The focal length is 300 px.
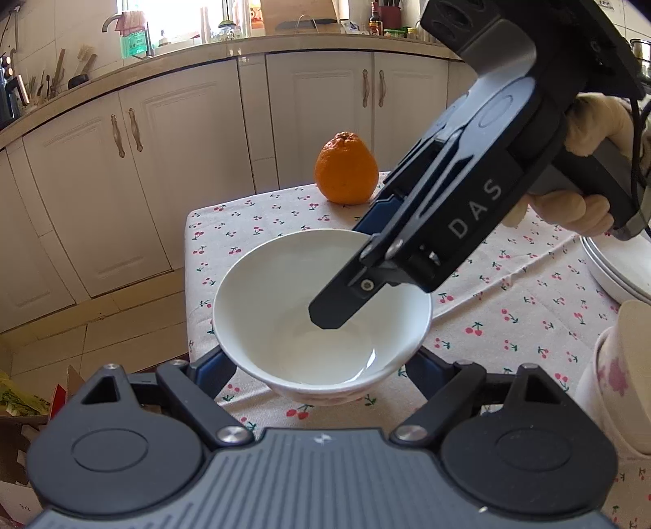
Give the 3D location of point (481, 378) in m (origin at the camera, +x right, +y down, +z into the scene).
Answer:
(0.052, 0.034, 0.085)

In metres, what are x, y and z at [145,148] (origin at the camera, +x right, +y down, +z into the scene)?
(-0.534, -0.380, 0.749)

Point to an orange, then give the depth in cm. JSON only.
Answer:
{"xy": [346, 169], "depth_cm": 34.4}

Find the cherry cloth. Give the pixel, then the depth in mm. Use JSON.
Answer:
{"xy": [509, 318], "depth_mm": 226}

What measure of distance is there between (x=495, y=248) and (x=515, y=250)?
0.093 feet

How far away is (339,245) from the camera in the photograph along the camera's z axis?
194 millimetres

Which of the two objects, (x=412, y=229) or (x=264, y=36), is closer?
(x=412, y=229)

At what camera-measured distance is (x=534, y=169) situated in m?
0.068

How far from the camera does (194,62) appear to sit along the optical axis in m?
0.635

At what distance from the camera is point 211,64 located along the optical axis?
0.685m

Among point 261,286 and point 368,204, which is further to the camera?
point 368,204

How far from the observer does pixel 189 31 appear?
905 mm

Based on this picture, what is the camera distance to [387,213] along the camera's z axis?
0.193 m

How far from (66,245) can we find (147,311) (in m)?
0.410

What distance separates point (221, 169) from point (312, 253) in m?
0.839

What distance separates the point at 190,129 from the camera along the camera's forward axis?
78.2cm

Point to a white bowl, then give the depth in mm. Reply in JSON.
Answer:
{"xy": [285, 293], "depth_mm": 190}

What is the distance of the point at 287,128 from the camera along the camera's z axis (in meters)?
0.910

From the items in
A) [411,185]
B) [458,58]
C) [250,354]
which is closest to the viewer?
[250,354]

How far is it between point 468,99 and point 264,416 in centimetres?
21.7
